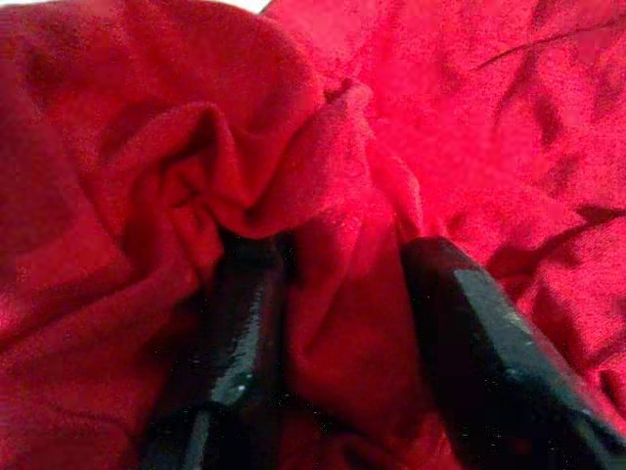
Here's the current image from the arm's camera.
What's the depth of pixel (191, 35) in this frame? 76 mm
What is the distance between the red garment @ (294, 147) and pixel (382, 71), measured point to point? 54 mm
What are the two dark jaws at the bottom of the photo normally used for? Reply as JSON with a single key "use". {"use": "gripping and picking up objects"}
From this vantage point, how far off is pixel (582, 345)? 91 mm
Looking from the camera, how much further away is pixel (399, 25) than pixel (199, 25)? 38 mm
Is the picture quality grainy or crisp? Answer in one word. Grainy
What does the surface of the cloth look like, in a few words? wrinkled, with soft folds
